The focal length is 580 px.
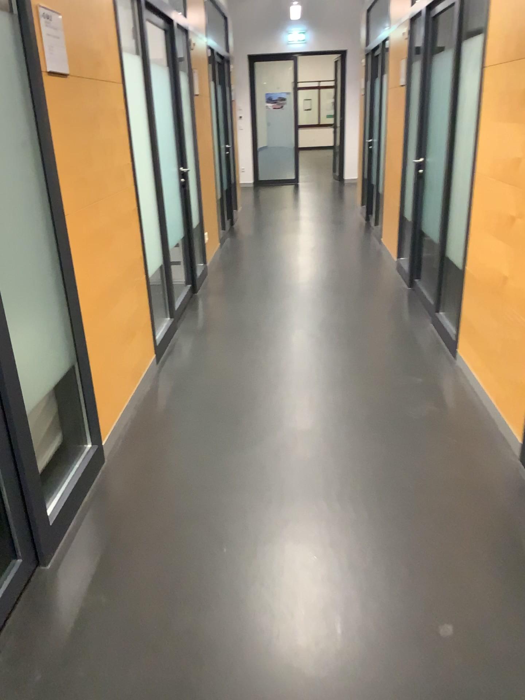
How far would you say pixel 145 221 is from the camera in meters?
3.58

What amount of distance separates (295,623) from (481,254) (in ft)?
6.39

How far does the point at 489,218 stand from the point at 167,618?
222cm

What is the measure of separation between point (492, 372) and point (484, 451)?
1.58 feet

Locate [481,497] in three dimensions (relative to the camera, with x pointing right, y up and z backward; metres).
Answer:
(0.85, -0.60, -2.24)

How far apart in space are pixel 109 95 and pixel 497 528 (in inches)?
96.8

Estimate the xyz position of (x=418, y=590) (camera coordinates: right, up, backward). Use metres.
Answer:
(0.49, -0.78, -1.82)

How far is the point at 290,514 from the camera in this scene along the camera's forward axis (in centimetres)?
219

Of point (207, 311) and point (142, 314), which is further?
point (207, 311)

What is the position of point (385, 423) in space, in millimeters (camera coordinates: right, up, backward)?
(593, -389, -2781)

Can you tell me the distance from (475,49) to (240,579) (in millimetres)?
2931

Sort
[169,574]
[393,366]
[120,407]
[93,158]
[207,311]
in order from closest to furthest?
1. [169,574]
2. [93,158]
3. [120,407]
4. [393,366]
5. [207,311]

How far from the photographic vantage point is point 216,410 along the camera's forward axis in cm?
299

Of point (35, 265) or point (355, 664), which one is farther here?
point (35, 265)

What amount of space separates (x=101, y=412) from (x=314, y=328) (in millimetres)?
1820

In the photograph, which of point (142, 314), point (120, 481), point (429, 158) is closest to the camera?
point (120, 481)

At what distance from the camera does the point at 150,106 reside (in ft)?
12.0

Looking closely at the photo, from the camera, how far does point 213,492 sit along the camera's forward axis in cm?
234

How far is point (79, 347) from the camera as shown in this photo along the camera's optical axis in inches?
92.1

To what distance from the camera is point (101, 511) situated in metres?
2.25

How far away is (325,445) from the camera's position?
263 cm

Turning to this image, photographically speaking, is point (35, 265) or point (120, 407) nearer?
point (35, 265)

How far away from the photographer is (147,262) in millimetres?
3564
